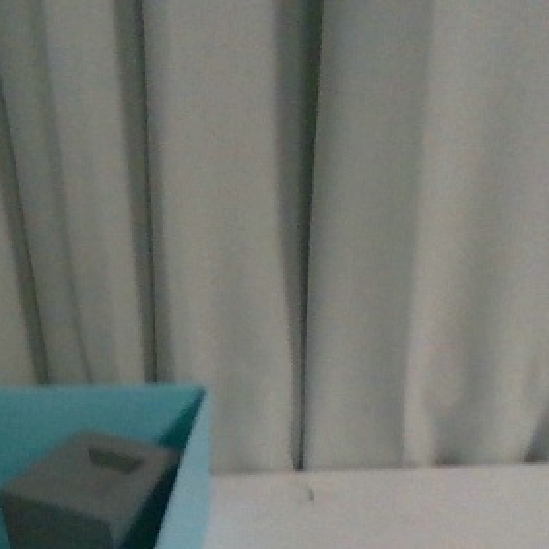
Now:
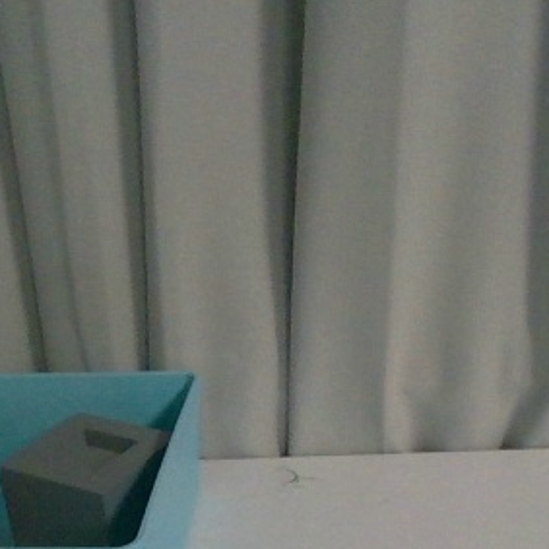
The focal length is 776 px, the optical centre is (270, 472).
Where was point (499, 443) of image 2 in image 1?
[525, 455]
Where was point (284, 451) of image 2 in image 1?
[298, 465]
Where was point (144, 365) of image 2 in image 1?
[151, 375]
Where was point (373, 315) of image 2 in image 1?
[393, 323]
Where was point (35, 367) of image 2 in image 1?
[36, 377]
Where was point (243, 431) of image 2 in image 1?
[255, 444]
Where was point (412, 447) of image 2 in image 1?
[433, 459]
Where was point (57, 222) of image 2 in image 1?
[59, 227]
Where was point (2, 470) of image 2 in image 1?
[2, 493]
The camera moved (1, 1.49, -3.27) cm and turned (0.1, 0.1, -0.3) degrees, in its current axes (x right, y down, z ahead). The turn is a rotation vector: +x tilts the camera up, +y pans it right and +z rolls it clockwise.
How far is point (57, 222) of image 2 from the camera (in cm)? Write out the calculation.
In image 1: (59, 227)
Lens distortion: small
Corrected for the turn = (59, 227) rotated by (-0.1, -0.1, 0.3) degrees = (59, 227)
Disparity in y = 227 - 222 = 5 px, too small to triangulate
Depth ~ 56.6 cm
